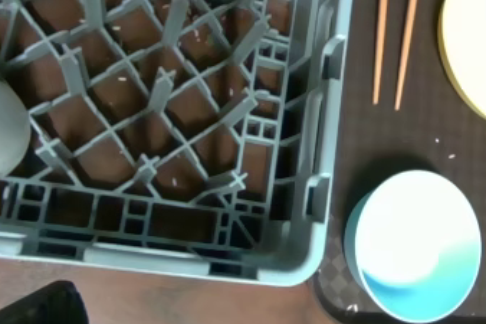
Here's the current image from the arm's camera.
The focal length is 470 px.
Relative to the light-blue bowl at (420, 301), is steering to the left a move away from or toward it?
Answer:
Away from
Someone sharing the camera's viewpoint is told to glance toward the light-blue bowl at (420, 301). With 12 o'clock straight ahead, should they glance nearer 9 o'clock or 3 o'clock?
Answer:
3 o'clock
